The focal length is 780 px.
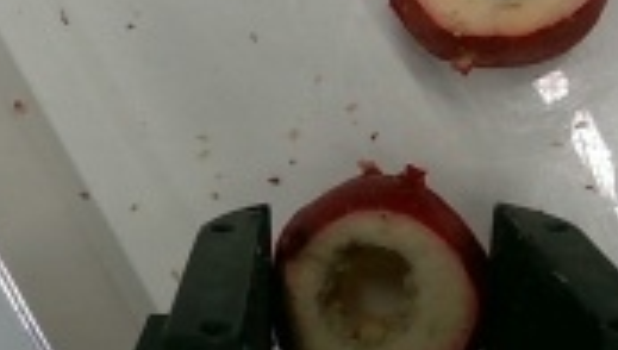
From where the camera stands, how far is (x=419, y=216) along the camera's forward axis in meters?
0.08

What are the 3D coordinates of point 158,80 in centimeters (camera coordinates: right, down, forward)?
(-2.4, -1.5, 12.6)

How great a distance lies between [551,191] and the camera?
0.376ft

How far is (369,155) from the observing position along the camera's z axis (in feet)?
0.39

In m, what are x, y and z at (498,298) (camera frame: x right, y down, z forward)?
(0.022, 0.014, 0.089)

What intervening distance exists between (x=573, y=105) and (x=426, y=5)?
30 mm

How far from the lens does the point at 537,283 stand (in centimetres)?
7.9

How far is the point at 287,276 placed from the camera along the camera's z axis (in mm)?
87

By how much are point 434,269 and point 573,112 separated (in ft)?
0.15

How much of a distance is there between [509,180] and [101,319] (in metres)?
0.07

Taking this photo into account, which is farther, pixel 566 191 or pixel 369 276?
pixel 566 191

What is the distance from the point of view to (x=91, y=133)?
12.8 cm

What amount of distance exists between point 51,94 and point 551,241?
0.09m

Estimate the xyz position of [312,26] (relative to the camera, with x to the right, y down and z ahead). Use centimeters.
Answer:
(0.1, -2.3, 12.2)

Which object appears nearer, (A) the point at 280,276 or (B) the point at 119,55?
(A) the point at 280,276

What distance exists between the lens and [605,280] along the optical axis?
7.3 centimetres

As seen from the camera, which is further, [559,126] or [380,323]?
[559,126]

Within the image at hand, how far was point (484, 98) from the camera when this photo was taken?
0.12 meters

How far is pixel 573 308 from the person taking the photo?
0.233 feet

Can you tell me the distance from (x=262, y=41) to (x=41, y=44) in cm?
3.8
